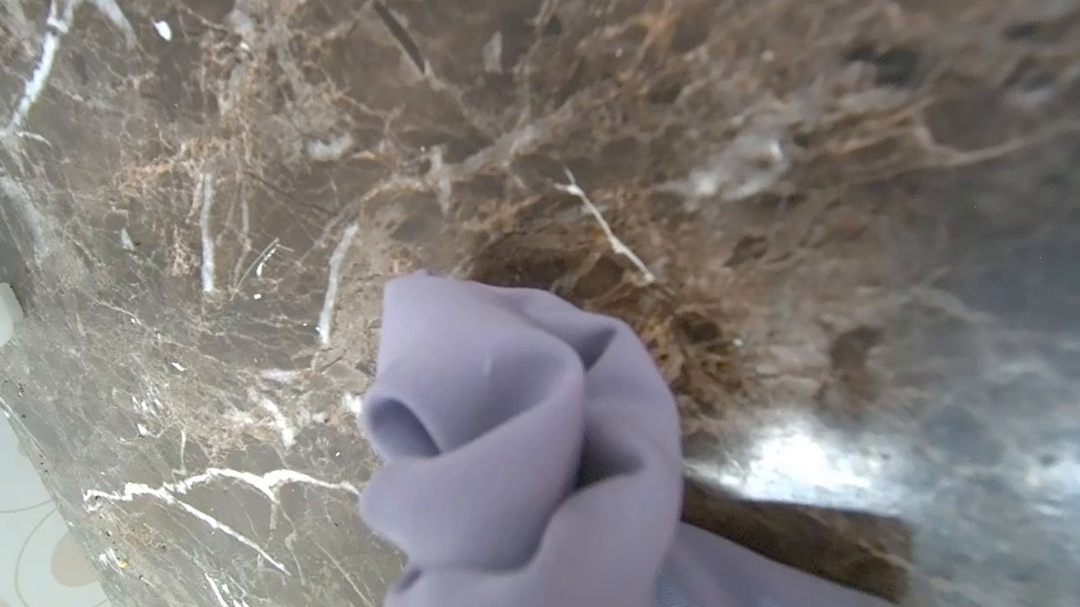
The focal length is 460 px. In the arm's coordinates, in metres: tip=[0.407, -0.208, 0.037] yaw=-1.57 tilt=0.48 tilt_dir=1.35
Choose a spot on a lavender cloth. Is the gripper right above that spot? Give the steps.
Lavender cloth: pixel (561, 584)
Going straight down, the gripper lands at: (537, 462)
Gap right in the picture ≈ 0.019 m
Gap up in the picture ≈ 0.022 m, after correcting for the viewing angle (in raw pixels, the point is below the landing spot)
Picture right, in the arm's axes = (cos(yaw), sin(yaw)) = (cos(-1.57), sin(-1.57)) = (0.001, -1.000)
Picture up, in the arm's axes = (-sin(yaw), cos(yaw)) = (1.000, 0.001)
Move = gap right × picture right + gap up × picture up = 0.019 × (0.001, -1.000) + 0.022 × (1.000, 0.001) = (0.022, -0.019) m
New position = tip + move = (0.407, -0.208) + (0.022, -0.019) = (0.429, -0.227) m
Length of the move = √(0.022² + (-0.019)²) = 0.029 m
Lined up (within 0.02 m)? 0.029 ≥ 0.02, so no
